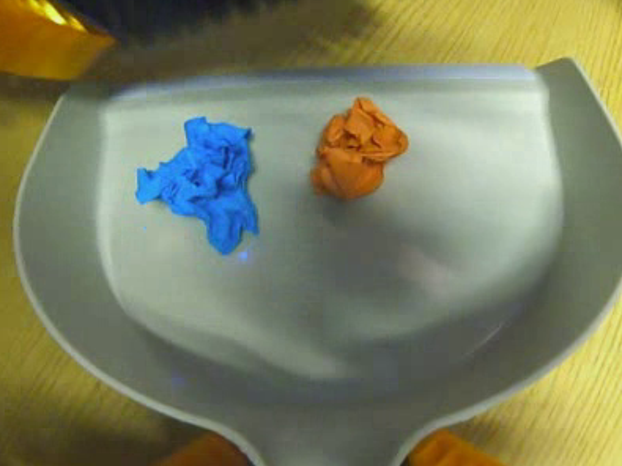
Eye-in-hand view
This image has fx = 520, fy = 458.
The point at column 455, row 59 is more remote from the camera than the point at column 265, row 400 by 5.7 centimeters.
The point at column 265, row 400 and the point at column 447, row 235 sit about 8.1 centimeters from each other.
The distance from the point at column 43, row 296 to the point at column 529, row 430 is 15.0 centimeters.
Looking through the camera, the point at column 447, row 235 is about 15.6 centimeters away.
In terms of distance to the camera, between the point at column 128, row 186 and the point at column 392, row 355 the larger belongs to the point at column 128, row 186.
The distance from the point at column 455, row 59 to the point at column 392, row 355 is 14.1 centimeters.
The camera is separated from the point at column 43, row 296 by 12.9 centimeters.
